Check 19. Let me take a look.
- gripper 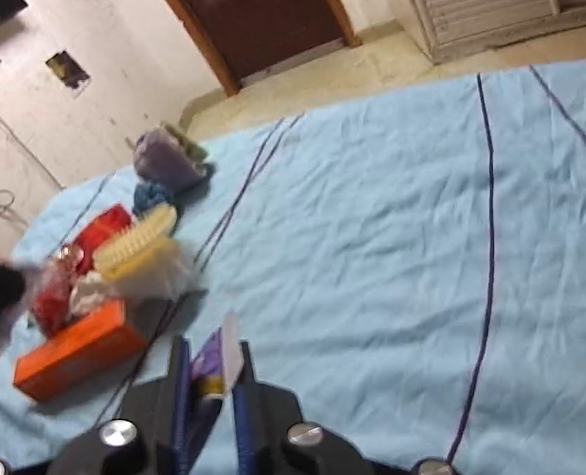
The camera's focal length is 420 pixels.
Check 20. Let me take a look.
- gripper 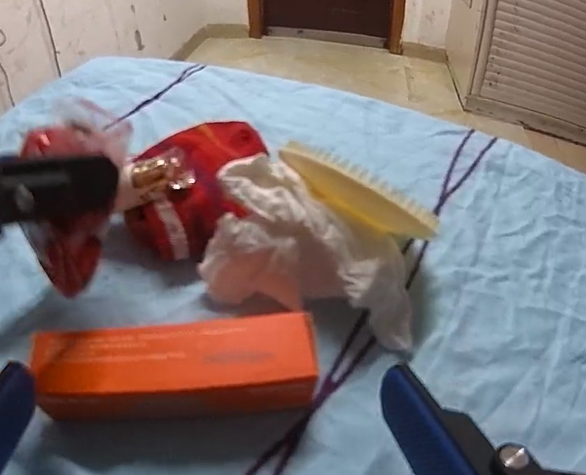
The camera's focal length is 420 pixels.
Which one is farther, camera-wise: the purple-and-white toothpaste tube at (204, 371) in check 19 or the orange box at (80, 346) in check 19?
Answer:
The orange box
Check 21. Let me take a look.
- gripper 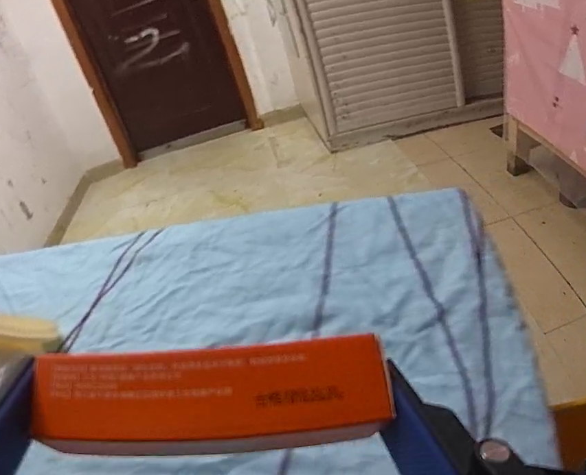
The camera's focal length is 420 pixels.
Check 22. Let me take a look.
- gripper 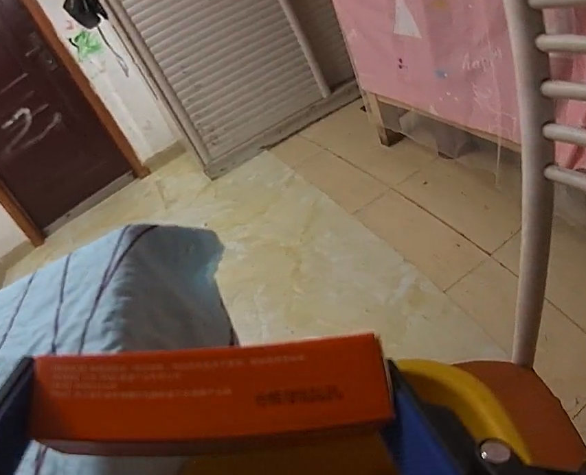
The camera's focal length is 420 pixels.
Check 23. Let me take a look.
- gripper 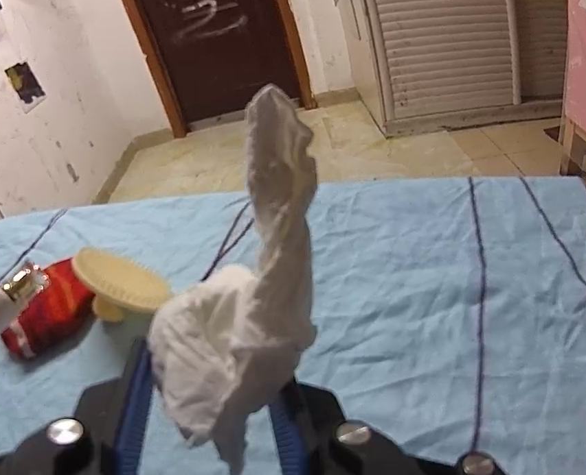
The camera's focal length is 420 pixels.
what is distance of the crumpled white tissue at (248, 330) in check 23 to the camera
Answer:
About 9.1 cm
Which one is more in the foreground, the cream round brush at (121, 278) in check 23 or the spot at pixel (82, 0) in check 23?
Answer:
The cream round brush at (121, 278) in check 23
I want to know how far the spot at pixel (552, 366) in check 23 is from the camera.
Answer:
About 16.7 cm
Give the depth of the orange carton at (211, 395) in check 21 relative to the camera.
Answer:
About 9.4 cm
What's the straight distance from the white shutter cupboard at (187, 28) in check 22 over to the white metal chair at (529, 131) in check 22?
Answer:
About 178.9 cm
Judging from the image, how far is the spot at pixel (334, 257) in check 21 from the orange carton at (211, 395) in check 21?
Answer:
About 18.3 cm
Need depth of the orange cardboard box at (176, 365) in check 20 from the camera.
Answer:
About 11.7 cm
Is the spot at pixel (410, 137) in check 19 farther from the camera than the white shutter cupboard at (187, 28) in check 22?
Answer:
No
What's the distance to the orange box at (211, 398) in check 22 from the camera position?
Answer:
About 9.4 cm
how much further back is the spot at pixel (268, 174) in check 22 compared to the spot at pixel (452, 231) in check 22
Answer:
About 68.7 cm
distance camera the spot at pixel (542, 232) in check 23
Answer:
About 23.5 cm
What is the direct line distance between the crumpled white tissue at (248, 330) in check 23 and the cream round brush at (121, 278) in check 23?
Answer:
About 17.1 cm
